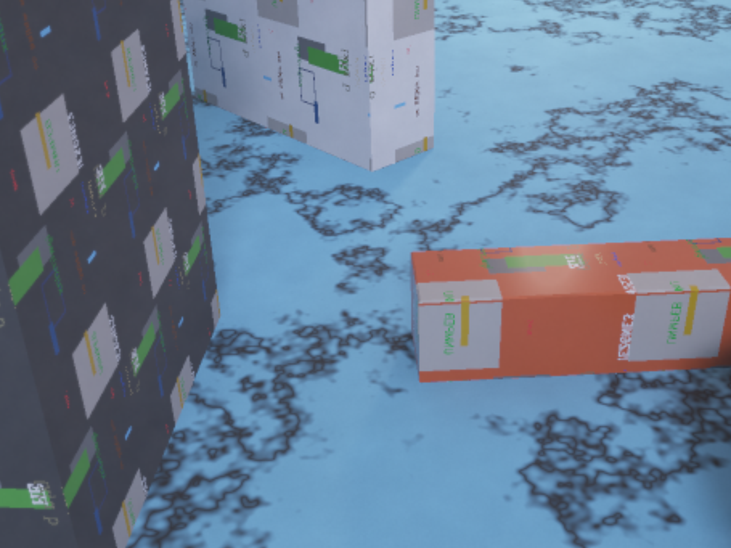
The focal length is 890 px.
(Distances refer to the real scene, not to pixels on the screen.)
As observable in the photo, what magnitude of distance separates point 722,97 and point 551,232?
0.267 m

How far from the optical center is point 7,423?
238mm

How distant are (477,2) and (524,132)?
1.241ft

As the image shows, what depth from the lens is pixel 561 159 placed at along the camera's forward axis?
1.861ft

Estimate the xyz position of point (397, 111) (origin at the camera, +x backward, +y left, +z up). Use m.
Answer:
(-0.554, -0.020, 0.102)

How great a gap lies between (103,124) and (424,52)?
1.039 ft

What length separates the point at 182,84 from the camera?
352 millimetres

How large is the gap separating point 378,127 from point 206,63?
18.3 centimetres

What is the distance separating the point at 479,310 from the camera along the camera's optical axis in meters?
0.353

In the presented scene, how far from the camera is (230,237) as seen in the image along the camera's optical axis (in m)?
0.490

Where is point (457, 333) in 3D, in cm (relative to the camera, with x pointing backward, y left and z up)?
(-35.8, -3.7, -2.4)

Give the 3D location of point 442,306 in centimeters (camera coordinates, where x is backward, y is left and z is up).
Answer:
(-35.1, -3.0, -1.3)

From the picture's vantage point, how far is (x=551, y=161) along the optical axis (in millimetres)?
566

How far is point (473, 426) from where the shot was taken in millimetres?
346

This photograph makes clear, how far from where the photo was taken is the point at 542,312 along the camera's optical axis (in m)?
0.355

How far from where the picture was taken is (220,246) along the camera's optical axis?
48.0cm
